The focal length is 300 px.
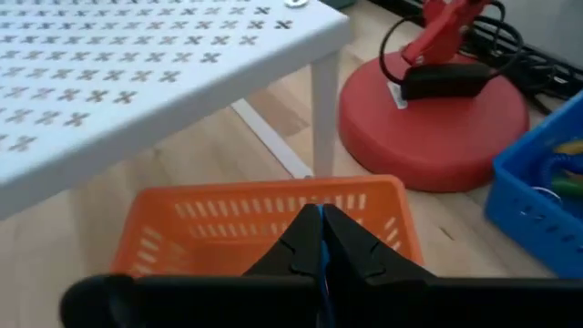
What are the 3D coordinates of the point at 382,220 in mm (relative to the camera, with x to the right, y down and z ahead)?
(53, 32, 173)

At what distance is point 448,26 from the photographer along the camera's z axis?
0.661ft

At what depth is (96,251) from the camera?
21.6 cm

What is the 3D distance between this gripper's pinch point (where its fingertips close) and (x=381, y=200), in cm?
7.3

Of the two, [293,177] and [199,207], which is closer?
[199,207]

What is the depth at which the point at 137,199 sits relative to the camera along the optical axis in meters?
0.171

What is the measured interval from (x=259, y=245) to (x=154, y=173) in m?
0.118

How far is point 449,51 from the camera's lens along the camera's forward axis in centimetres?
22.1

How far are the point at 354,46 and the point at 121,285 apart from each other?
0.350 meters

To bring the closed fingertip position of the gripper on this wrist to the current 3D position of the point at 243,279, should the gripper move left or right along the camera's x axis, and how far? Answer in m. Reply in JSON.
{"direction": "left", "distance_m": 0.016}

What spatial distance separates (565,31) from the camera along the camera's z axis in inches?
11.06

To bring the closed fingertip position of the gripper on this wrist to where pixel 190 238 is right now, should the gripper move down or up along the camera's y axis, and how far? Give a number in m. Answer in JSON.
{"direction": "down", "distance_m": 0.032}

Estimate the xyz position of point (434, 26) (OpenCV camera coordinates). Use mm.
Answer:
(99, -95, 203)

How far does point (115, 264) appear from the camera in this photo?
14.9 cm

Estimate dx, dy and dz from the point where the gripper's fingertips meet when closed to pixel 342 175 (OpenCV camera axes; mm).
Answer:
(30, -10, 127)

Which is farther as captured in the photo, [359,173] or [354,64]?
[354,64]

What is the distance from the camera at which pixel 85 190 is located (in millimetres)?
250

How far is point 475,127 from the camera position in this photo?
22.0cm

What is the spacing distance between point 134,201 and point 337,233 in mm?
137

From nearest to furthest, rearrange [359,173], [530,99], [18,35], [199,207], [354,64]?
1. [18,35]
2. [199,207]
3. [359,173]
4. [530,99]
5. [354,64]

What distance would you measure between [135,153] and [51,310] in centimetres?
17.4

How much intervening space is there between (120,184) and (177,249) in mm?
97

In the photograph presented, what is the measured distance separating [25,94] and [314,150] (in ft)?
0.429

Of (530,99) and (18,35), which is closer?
(18,35)

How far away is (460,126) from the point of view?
0.222m

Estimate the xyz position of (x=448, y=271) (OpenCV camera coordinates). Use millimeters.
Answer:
(99, 67, 186)

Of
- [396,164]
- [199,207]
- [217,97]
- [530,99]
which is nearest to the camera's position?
[217,97]
